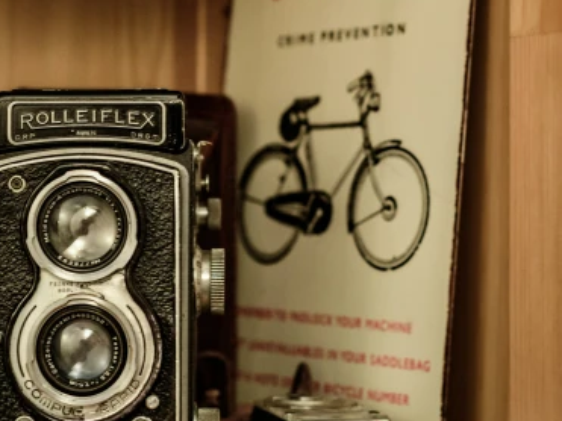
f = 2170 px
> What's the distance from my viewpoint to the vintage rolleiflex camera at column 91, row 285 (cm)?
77.4 cm.
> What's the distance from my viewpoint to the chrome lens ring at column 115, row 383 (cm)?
77.1 cm.
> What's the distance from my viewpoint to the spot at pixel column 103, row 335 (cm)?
77.4 cm.
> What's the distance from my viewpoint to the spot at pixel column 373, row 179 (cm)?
86.1 cm.
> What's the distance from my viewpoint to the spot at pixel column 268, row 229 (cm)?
91.8 cm.
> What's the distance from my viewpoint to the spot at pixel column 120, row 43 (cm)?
99.5 cm.
